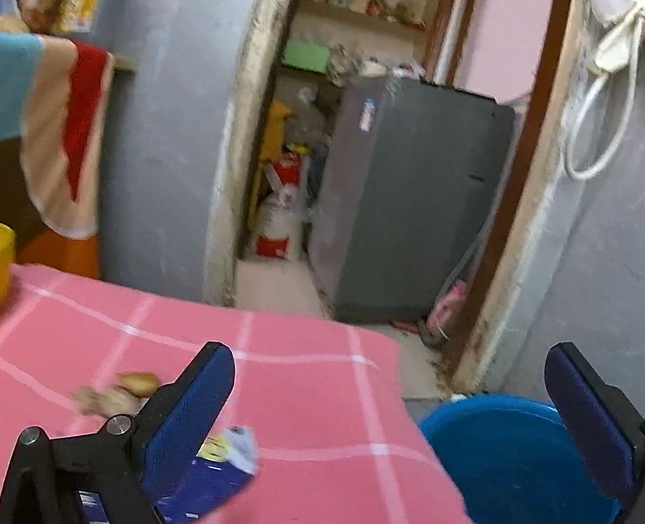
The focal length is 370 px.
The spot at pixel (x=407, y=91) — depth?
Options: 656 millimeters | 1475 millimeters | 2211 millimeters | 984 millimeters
984 millimeters
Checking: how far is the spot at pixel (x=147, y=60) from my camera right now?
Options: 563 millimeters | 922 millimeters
563 millimeters
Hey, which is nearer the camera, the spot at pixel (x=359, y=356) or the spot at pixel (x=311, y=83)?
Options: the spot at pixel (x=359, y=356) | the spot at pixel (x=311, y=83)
the spot at pixel (x=359, y=356)
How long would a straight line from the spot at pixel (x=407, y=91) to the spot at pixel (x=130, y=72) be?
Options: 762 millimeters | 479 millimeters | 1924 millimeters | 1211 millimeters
762 millimeters
